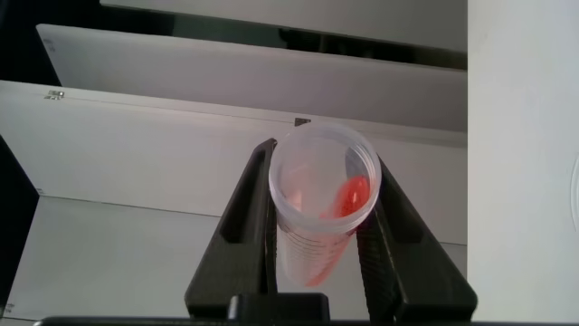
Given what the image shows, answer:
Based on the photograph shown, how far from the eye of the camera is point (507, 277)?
25.1 centimetres

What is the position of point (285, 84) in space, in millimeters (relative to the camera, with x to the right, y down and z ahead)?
(4, -258, 976)

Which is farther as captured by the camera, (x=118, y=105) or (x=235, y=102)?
(x=235, y=102)

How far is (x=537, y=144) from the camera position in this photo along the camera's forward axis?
237 mm

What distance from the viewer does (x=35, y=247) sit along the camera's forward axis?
3.332 feet

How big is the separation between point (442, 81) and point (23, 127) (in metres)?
1.290

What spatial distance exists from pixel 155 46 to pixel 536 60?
3.142 ft

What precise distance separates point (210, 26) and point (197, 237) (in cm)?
87.5

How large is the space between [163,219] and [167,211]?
0.105ft

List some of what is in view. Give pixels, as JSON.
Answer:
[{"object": "red-tipped tube", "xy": [321, 213]}]

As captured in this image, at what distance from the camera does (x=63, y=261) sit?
3.303ft

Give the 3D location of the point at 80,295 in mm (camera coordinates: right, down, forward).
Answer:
(-689, 453, 981)

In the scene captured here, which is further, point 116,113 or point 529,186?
point 116,113

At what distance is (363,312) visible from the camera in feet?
3.109

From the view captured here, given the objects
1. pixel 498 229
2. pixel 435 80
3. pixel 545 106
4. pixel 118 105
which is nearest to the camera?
pixel 545 106

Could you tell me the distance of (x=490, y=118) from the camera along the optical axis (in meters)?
0.294

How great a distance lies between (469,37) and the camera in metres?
0.345

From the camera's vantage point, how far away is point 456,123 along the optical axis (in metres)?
1.022
